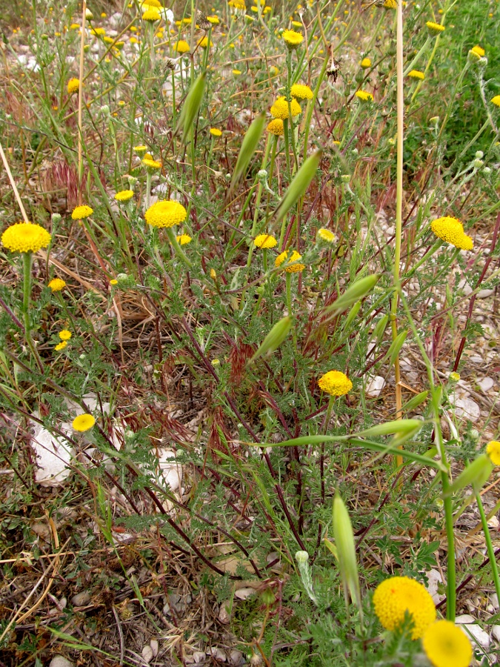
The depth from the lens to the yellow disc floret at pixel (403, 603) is 12.6 centimeters.
